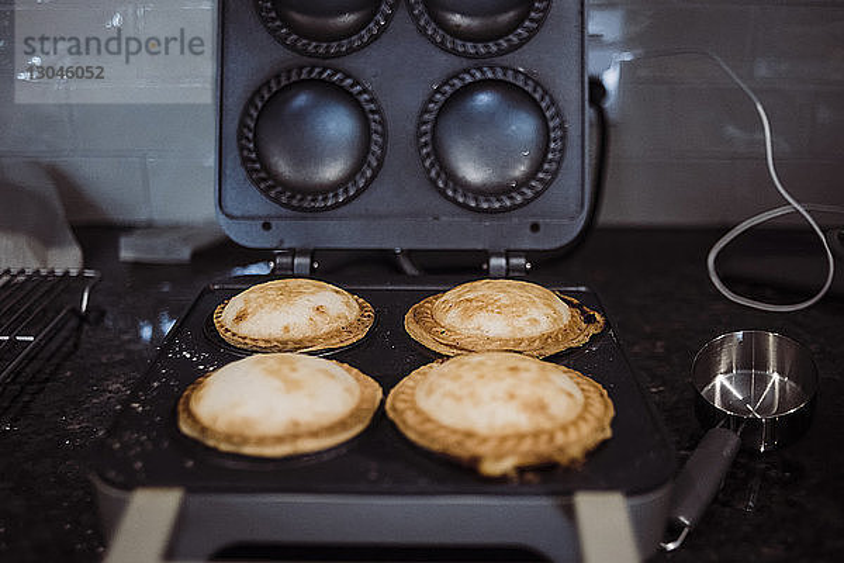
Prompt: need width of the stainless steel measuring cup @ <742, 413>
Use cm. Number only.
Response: 7.1

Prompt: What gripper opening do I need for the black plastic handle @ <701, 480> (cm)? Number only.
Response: 2.2

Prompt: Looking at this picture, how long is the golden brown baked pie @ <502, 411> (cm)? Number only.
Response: 11.4

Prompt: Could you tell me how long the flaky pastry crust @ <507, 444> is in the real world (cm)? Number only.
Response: 11.1

